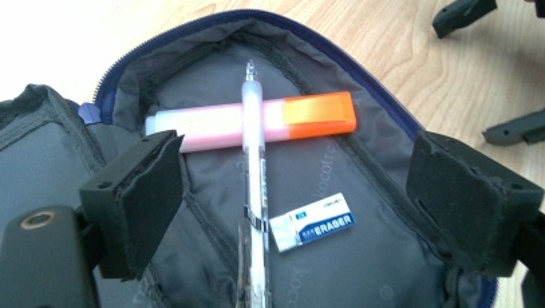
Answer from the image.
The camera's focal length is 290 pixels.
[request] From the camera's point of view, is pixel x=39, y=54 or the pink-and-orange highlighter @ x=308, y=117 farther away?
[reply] pixel x=39, y=54
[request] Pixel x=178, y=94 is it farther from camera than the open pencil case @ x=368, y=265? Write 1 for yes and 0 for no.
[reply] 1
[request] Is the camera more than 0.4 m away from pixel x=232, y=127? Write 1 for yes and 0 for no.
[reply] 0
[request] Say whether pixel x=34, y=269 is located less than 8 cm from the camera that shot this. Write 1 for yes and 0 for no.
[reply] 1
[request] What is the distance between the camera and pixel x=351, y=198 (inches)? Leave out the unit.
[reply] 6.6
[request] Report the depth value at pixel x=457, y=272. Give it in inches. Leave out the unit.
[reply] 5.6
